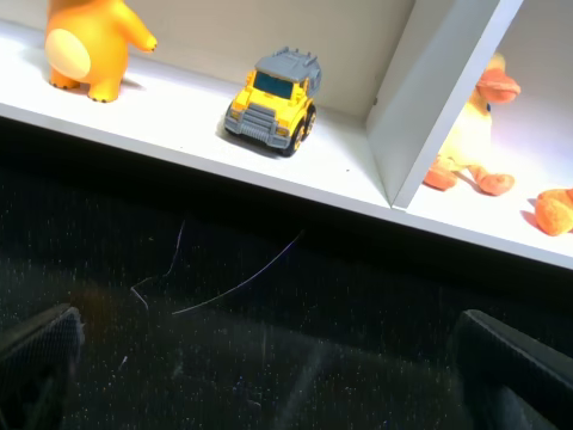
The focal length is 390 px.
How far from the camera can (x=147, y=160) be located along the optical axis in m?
0.431

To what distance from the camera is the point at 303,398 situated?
255mm

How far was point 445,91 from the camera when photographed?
10.87 inches

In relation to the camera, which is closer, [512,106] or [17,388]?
[17,388]

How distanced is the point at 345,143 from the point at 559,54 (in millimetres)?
227

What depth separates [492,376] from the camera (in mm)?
89

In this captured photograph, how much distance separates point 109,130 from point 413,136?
234mm

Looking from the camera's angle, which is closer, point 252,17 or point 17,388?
point 17,388

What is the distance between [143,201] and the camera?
0.371 metres

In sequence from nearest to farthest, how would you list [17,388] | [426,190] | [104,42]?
[17,388]
[104,42]
[426,190]

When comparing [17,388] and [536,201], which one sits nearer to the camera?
[17,388]

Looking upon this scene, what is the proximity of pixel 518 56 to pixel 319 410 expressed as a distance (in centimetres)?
38.4

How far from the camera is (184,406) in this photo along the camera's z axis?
225 mm

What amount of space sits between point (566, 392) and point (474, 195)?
0.343m

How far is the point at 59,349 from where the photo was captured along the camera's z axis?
0.280ft

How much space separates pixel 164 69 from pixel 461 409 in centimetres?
42.6

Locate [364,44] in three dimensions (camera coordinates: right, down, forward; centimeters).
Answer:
(8.3, -18.4, 42.9)

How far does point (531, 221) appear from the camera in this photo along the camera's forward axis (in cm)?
37.3

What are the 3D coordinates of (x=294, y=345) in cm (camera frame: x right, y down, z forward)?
(0.5, 9.6, 28.7)

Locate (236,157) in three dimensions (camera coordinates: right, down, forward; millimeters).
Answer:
(-40, -46, 306)

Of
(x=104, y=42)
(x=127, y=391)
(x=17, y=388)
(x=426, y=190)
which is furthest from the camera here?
(x=426, y=190)

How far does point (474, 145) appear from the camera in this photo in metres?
0.382
